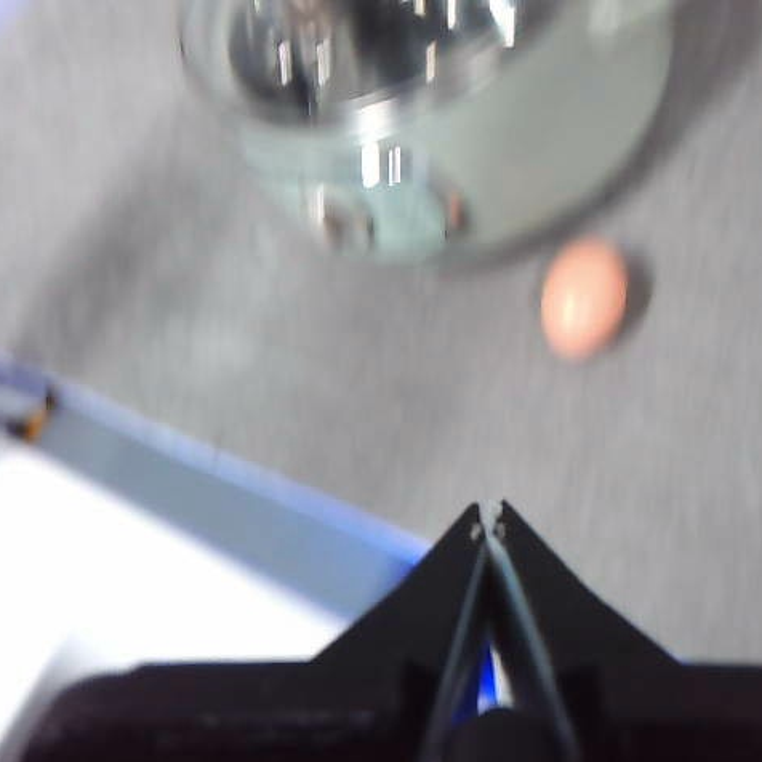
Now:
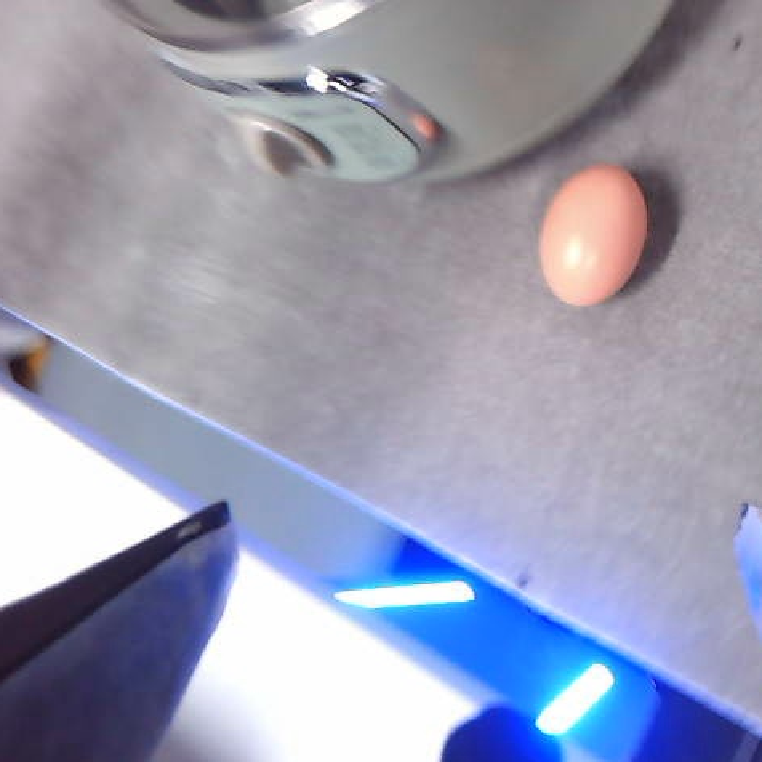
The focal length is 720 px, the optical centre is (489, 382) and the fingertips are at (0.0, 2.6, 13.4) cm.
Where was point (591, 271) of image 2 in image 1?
[583, 328]
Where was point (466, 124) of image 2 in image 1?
[486, 205]
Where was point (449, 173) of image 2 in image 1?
[466, 249]
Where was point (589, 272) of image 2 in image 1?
[582, 329]
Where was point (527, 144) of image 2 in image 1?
[531, 228]
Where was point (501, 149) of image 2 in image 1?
[510, 231]
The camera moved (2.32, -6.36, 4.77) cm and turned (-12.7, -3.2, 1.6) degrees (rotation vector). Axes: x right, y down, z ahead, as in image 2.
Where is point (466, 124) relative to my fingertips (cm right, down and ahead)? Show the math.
In image 1: (486, 205)
Lens distortion: small
Corrected for the turn = (486, 205) rotated by (12.7, 3.2, -1.6) degrees = (520, 22)
Shift in y = 22 − 124 = -102 px
Pixels from centre = 22 − 382 = -360 px
Depth = (focal length × move down − pixels from centre × move ahead) ÷ shift = (720 × (-6.36) − (-360) × 4.77) ÷ (-102) = (-4579.2 − (-1717.2)) ÷ (-102) = -2862 ÷ (-102) = 28.1 cm
Right of the camera = (x − centre x) × depth ÷ focal length = (466 − 489) × 28.1 ÷ 720 = -0.9 cm
Down from the camera = (y − centre y) × depth ÷ focal length = (124 − 382) × 28.1 ÷ 720 = -10.1 cm
Offset = (right, down, depth) − fingertips = (-0.9, -10.1, 28.1) − (0.0, 2.6, 13.4) = (-0.9, -12.7, 14.7) cm
Between the fingers? no
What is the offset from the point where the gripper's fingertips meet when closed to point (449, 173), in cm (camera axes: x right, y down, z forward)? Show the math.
In image 1: (466, 249)
Lens distortion: small
Corrected for the turn = (466, 249) rotated by (12.7, 3.2, -1.6) degrees = (500, 74)
Shift in y = 74 − 173 = -99 px
Pixels from centre = 74 − 382 = -308 px
Depth = (focal length × move down − pixels from centre × move ahead) ÷ shift = (720 × (-6.36) − (-308) × 4.77) ÷ (-99) = (-4579.2 − (-1469.16)) ÷ (-99) = -3110.04 ÷ (-99) = 31.4 cm
Right of the camera = (x − centre x) × depth ÷ focal length = (449 − 489) × 31.4 ÷ 720 = -1.7 cm
Down from the camera = (y − centre y) × depth ÷ focal length = (173 − 382) × 31.4 ÷ 720 = -9.1 cm
Offset = (right, down, depth) − fingertips = (-1.7, -9.1, 31.4) − (0.0, 2.6, 13.4) = (-1.7, -11.7, 18.0) cm
Between the fingers? no
